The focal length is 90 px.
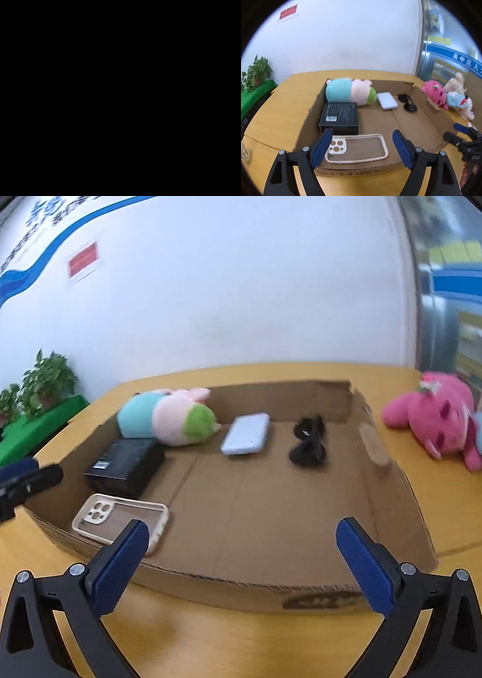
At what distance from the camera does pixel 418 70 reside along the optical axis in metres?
0.88

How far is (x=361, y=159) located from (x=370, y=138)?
6.7cm

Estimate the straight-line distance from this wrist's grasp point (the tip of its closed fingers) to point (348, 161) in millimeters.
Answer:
107

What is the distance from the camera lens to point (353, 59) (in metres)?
0.79

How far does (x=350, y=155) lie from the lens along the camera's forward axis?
0.642ft

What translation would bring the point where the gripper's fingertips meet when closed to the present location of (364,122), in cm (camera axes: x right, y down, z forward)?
(0.7, 2.3, 16.1)

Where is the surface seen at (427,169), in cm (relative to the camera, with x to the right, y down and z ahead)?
(17.8, 17.7, 15.6)

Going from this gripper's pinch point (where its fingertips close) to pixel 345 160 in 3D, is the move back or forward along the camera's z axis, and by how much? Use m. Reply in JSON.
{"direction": "forward", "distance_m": 0.053}

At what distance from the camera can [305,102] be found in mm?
362

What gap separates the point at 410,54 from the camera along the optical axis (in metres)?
0.80

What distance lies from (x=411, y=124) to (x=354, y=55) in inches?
29.17

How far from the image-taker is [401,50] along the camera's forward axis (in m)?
0.77

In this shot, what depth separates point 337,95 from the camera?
11.62 inches

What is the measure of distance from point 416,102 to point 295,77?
94.3cm

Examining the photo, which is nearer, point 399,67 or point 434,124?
point 434,124

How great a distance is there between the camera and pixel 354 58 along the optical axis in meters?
0.78

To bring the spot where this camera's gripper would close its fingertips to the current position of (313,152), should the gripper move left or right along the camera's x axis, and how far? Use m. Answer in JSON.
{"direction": "left", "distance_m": 0.042}

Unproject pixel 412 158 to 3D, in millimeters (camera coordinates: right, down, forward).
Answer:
(41, 44, 58)

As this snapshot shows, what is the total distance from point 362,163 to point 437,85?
521mm

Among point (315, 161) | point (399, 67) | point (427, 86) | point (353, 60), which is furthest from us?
point (399, 67)

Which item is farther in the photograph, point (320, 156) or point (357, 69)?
point (357, 69)

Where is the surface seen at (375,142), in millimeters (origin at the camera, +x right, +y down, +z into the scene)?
(35, 103, 231)

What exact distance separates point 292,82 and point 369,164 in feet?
2.47

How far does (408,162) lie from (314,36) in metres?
0.96

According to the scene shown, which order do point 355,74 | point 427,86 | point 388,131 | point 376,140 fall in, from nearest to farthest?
1. point 376,140
2. point 388,131
3. point 427,86
4. point 355,74

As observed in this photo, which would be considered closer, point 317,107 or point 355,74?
point 317,107

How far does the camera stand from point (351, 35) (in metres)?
0.65
